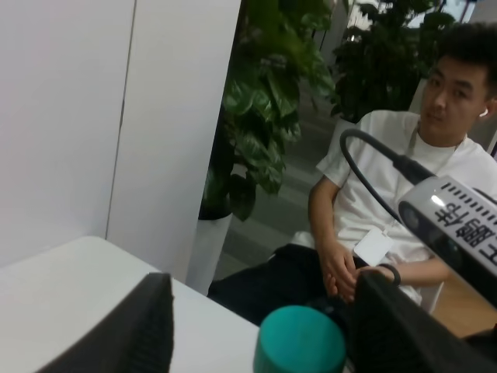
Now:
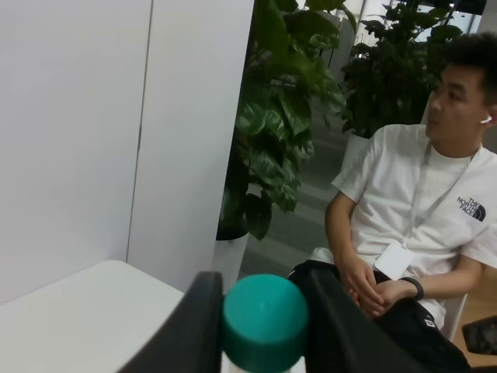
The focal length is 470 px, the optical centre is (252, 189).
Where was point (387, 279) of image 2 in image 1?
[365, 265]
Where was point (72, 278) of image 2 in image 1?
[48, 253]
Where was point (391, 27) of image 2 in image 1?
[385, 11]
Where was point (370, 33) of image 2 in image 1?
[363, 15]
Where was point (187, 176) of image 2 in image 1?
[170, 154]
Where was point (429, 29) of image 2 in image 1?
[423, 16]
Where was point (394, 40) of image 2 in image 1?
[387, 25]
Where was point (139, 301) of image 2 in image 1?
[115, 279]
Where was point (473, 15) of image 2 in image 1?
[467, 4]
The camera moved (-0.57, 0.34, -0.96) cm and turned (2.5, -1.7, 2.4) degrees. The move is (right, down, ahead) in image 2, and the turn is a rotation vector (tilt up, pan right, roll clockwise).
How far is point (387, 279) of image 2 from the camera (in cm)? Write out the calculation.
Match in image 1: (365, 265)
Lens distortion: small
Without the rotation = (365, 265) rotated by (-2.5, 1.7, -2.4) degrees = (384, 282)
Parallax in x = 384 - 387 = -3 px, too small to triangulate
Depth by eye ≈ 109.3 cm
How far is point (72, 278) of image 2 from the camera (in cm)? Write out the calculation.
Match in image 1: (48, 253)
Lens distortion: small
Without the rotation = (48, 253) rotated by (-2.5, 1.7, -2.4) degrees = (66, 281)
Parallax in x = 66 - 72 = -6 px, too small to triangulate
Depth by eye ≈ 75.6 cm
